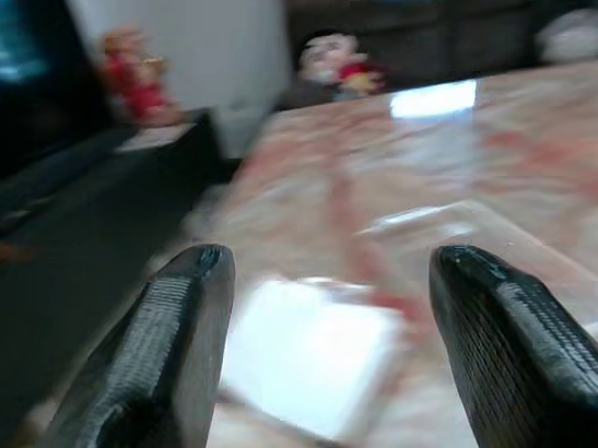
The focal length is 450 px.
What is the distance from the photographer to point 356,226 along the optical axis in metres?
0.43

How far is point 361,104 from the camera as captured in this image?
0.91 m

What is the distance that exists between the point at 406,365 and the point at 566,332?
8.45 inches

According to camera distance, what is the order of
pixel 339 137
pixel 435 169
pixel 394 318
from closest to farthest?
pixel 394 318
pixel 435 169
pixel 339 137

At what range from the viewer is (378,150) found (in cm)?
62.4

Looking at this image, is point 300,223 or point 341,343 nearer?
point 341,343

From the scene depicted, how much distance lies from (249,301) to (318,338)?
6.3 cm

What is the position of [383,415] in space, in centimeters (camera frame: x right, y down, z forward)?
(4.5, 10.3, 23.6)

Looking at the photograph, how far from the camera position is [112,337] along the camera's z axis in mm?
62

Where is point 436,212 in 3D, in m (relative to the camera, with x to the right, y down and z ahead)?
(0.133, -0.012, 0.427)

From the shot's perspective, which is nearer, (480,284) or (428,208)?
(480,284)

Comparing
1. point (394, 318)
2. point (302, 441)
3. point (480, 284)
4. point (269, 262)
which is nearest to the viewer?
point (480, 284)

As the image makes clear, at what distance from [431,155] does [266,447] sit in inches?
17.16

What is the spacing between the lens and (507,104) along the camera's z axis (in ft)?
2.50

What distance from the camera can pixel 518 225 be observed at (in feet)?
1.25

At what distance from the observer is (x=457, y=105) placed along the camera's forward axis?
0.80 metres

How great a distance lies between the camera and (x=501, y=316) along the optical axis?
0.07 meters

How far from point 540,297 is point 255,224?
41.7 cm

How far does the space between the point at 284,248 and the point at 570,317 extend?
0.36 meters

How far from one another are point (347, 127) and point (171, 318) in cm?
76.6

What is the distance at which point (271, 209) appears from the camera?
1.669 feet

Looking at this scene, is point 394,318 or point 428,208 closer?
point 394,318

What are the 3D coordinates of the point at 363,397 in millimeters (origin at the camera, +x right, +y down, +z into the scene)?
(34, 91, 231)
